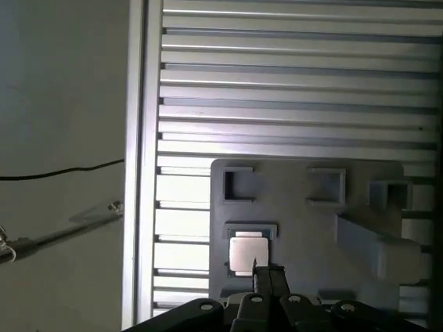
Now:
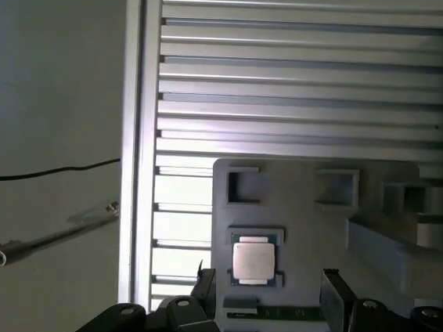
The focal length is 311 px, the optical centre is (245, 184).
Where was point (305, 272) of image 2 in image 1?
[297, 264]
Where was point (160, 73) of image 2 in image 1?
[161, 79]
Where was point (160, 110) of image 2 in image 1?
[161, 114]
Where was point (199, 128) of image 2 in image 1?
[197, 131]
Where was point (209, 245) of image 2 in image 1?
[207, 240]
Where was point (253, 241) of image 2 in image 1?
[248, 236]
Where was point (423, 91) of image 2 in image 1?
[406, 95]
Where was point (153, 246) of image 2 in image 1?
[155, 241]
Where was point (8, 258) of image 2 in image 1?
[17, 254]
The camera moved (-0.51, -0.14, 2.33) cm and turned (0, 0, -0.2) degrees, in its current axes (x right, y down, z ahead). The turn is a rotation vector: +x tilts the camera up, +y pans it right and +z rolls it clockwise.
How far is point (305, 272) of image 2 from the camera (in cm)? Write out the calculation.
Match in image 1: (297, 264)
Lens distortion: small
Without the rotation = (297, 264) rotated by (0, 0, 0.2) degrees = (297, 264)
Shift in x = 297 - 305 = -8 px, too small to triangulate
Estimated depth ≈ 32.8 cm
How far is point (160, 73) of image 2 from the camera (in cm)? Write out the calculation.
Match in image 1: (161, 79)
Lens distortion: small
Without the rotation = (161, 79) rotated by (0, 0, 0.2) degrees = (161, 79)
Shift in y = 79 - 73 = 6 px, too small to triangulate
Estimated depth ≈ 32.9 cm
